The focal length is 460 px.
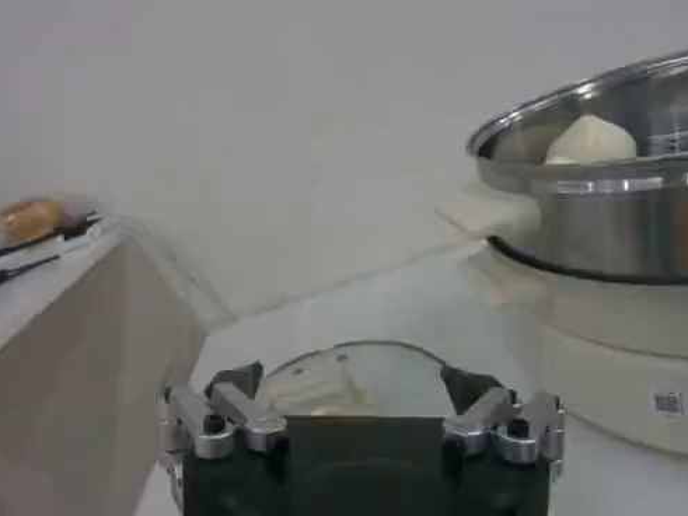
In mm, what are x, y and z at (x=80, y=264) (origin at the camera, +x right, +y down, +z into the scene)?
(-333, 8, 576)

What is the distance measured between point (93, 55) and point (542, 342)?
2.156 feet

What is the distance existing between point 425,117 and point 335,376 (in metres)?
0.382

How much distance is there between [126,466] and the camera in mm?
837

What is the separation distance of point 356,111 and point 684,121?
378 millimetres

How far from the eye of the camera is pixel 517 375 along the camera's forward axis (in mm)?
451

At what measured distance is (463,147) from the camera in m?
0.672

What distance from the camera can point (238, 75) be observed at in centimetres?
63.3

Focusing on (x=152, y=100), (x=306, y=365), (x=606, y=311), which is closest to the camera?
(x=606, y=311)

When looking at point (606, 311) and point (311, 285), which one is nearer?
point (606, 311)

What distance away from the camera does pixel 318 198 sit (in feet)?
2.272

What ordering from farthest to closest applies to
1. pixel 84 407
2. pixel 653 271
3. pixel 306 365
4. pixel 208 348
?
pixel 84 407
pixel 208 348
pixel 306 365
pixel 653 271

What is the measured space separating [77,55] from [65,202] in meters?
0.211

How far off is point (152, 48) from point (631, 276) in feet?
2.053

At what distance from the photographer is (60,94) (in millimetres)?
638

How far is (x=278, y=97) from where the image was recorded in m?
0.644

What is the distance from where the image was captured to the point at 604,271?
279mm

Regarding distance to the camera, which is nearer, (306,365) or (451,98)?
(306,365)

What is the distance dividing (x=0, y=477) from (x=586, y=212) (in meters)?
1.053

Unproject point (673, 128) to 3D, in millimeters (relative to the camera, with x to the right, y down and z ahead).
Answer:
(311, -122, 441)

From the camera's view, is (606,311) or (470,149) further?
(470,149)

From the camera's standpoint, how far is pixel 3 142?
65.7cm

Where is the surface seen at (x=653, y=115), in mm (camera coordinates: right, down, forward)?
(295, -135, 445)
